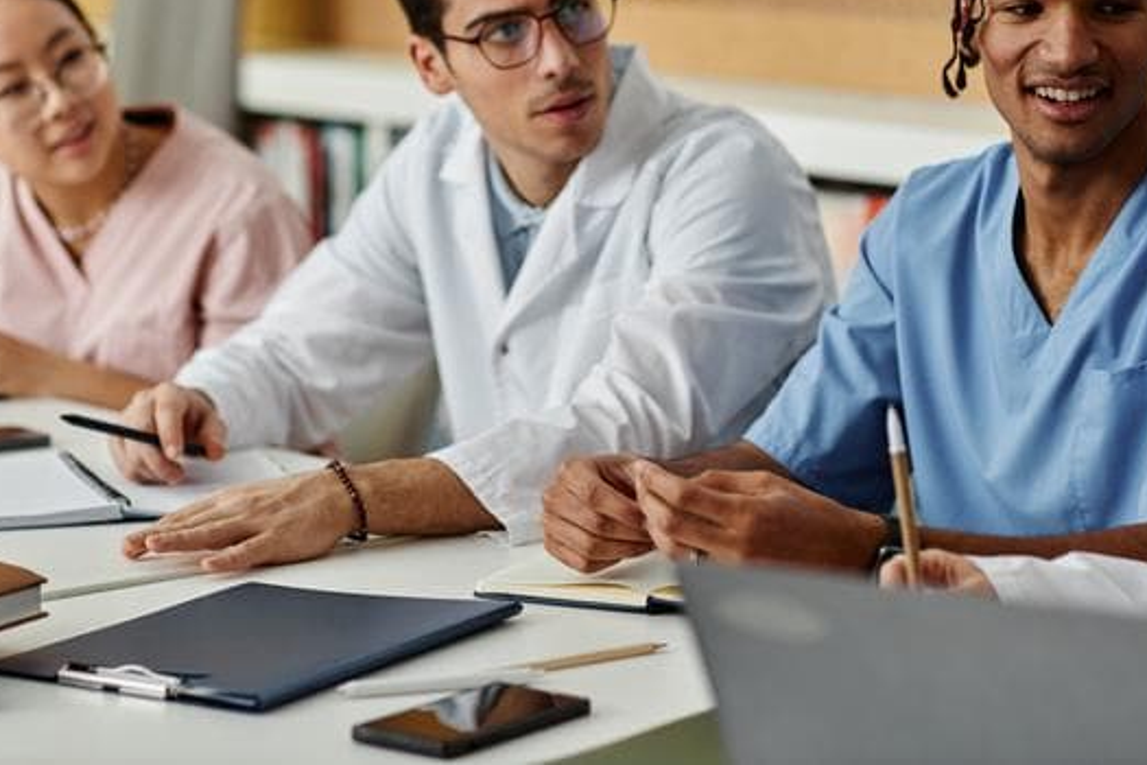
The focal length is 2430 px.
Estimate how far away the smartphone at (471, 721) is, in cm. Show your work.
Edge pixels: (352, 737), (591, 706)
Actual size across the line of sight ≈ 16.3 cm
Apparent size = √((591 − 352)² + (737 − 706)²) = 241 px
Distance = focal length × actual size ÷ apparent size = 2430 × 16.3 ÷ 241 = 164.4 cm
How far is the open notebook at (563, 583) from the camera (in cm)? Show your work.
Edge pixels: (475, 587), (680, 587)
Actual size across the line of sight ≈ 16.9 cm
Apparent size = 680 − 475 = 205 px
Distance = focal length × actual size ÷ apparent size = 2430 × 16.9 ÷ 205 = 200.3 cm
